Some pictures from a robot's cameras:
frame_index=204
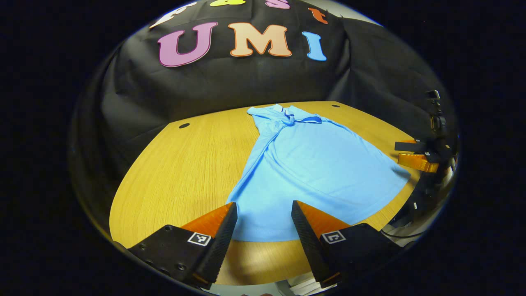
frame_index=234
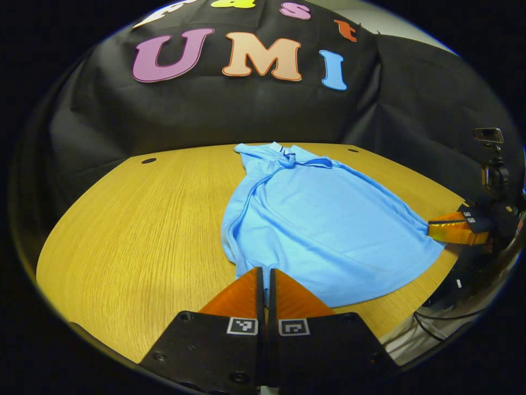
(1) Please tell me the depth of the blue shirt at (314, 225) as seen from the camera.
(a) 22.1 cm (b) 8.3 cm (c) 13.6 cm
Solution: a
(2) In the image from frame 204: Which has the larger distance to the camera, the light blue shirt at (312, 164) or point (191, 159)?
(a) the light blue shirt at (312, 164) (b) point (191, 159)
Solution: b
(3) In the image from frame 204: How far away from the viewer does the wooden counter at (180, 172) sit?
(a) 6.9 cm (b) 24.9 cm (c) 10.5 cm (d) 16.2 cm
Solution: b
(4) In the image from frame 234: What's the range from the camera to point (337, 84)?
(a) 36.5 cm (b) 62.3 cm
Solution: b
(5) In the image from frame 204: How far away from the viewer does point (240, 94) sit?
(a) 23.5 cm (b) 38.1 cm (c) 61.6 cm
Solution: c
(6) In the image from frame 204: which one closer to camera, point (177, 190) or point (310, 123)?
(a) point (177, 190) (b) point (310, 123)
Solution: a
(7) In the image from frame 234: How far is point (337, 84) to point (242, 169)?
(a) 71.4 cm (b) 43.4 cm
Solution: a
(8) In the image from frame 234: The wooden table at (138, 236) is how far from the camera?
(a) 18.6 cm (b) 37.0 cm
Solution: a
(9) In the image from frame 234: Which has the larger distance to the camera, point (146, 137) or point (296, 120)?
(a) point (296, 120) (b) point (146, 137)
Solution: a
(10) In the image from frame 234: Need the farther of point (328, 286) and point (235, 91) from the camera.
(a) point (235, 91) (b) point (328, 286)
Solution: a
